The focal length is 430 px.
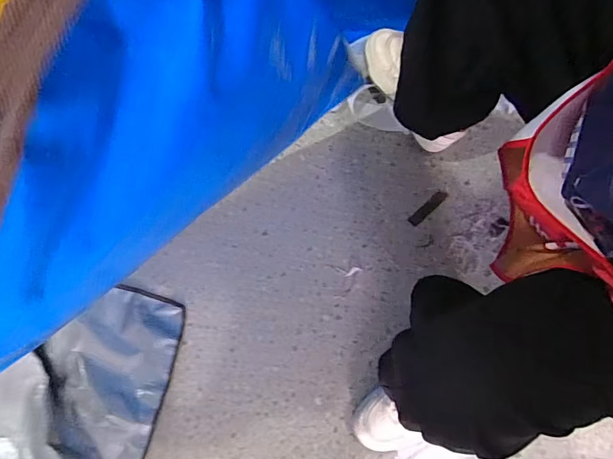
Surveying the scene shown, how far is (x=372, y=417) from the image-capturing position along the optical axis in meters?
0.695

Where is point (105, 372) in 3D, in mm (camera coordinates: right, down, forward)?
(-400, 284, 850)

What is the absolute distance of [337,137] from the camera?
3.022ft

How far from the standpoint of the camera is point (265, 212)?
894 millimetres

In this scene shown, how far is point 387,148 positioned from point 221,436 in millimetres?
652

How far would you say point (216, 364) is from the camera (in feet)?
2.708

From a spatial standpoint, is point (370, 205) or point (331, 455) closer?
point (331, 455)

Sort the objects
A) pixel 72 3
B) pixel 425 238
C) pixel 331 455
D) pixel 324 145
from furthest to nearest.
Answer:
pixel 324 145, pixel 425 238, pixel 331 455, pixel 72 3

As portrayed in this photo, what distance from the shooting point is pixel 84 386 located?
2.777ft

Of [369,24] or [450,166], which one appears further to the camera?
[369,24]

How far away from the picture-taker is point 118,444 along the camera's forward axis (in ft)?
2.580

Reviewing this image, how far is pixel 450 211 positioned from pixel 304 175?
0.303 metres

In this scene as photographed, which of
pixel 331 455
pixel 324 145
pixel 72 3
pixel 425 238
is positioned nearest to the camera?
pixel 72 3

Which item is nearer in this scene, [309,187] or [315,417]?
[315,417]

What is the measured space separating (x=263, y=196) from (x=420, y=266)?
35.1 cm

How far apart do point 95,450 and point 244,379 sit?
30.1 cm

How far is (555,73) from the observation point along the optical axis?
49.5 cm

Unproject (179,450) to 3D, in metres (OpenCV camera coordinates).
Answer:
(-0.236, 0.411, 0.796)

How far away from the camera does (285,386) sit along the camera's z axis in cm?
79.7

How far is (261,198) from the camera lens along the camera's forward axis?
0.906 m

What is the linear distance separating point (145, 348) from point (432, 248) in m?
0.595

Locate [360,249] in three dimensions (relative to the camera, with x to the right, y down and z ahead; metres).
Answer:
(0.107, 0.039, 0.845)

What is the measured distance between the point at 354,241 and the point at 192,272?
0.341 m
